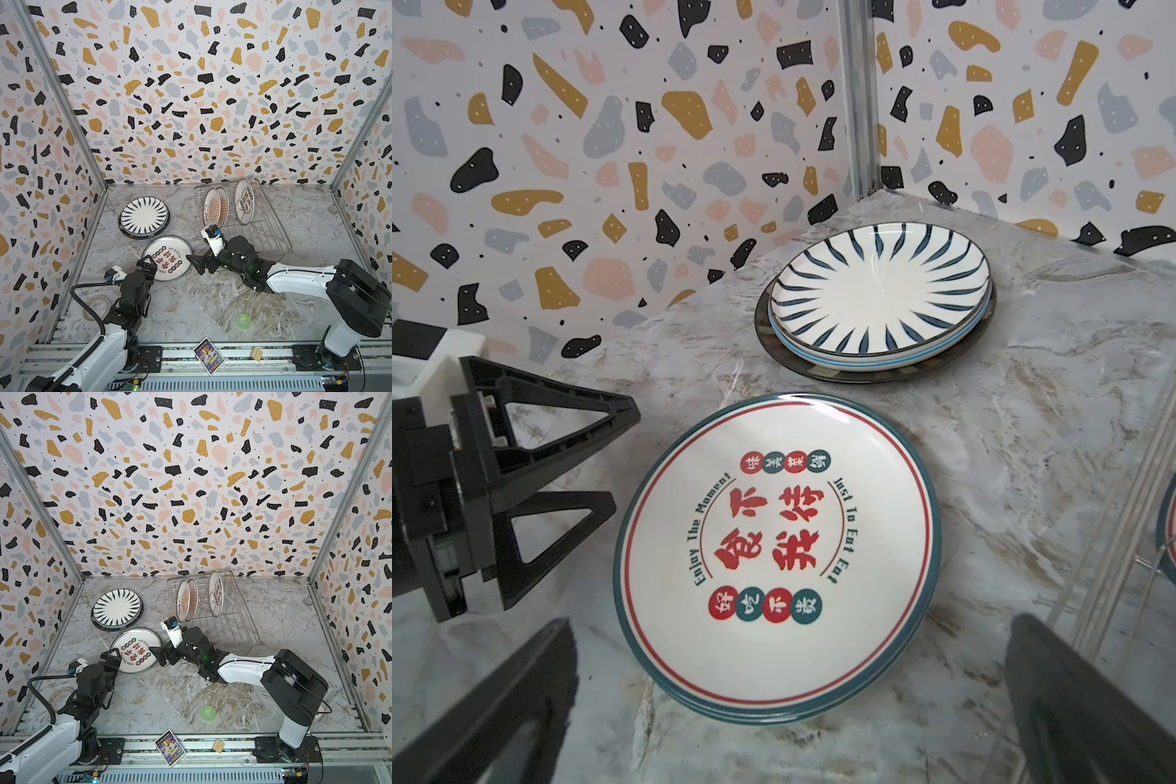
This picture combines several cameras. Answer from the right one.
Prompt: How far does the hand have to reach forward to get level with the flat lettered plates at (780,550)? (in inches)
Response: 5.5 in

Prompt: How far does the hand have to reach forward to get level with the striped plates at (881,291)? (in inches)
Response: 13.9 in

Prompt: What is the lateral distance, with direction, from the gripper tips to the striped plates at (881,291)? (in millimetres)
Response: right: 90 mm

